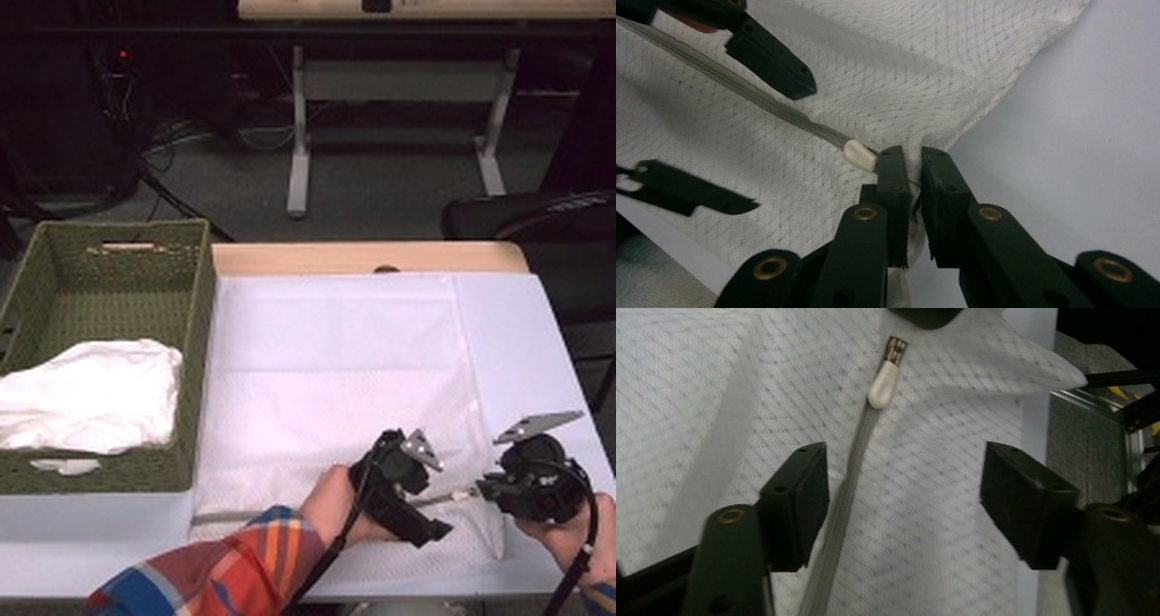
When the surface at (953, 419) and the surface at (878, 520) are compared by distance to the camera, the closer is the surface at (878, 520).
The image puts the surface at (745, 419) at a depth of 5.0 inches.
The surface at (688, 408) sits 4.7 inches from the camera.
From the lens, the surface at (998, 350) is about 6.1 inches away.
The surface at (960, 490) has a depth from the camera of 5.4 inches.
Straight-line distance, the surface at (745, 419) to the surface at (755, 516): 3.1 inches.
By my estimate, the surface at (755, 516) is 2.5 inches from the camera.
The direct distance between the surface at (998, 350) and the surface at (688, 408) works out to 6.2 inches.
